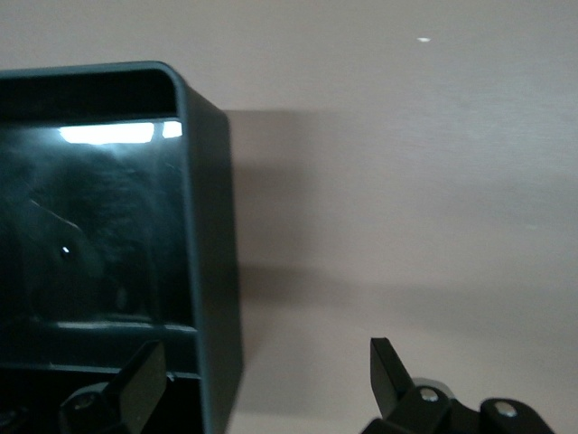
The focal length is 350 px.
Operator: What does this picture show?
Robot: A dark, glossy bin with rounded corners sits on a plain pale surface at the left, with black gripper fingers visible along the bottom edge.
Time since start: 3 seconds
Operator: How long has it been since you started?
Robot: 3 seconds
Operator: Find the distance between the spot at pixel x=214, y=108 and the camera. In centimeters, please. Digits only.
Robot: 23
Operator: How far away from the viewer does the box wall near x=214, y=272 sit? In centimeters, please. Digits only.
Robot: 21
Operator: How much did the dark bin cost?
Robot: I can't tell the bin's price from the photo.
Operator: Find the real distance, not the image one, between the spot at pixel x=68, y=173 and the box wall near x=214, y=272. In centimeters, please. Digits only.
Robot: 17
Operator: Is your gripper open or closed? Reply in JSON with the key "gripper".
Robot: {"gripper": "open"}
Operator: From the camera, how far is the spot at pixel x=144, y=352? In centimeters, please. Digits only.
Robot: 14
